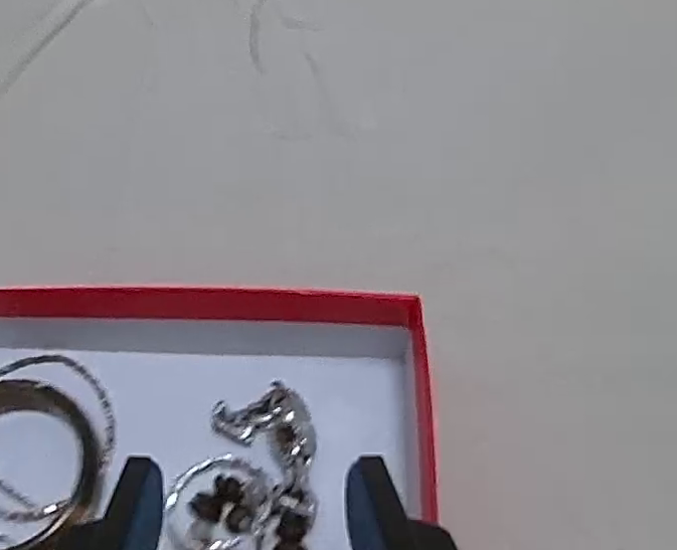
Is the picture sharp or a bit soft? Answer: The picture is a bit soft and grainy, without crisp fine detail.
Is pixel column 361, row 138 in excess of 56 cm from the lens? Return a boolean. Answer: False
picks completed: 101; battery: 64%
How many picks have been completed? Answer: 101 picks
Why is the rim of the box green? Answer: The rim of the box is red, not green.
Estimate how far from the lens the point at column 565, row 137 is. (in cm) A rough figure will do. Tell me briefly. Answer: 33 cm, roughly.
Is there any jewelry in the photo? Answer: Yes, there is.
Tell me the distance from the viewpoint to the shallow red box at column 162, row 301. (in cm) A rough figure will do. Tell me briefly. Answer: About 21 cm from the camera.
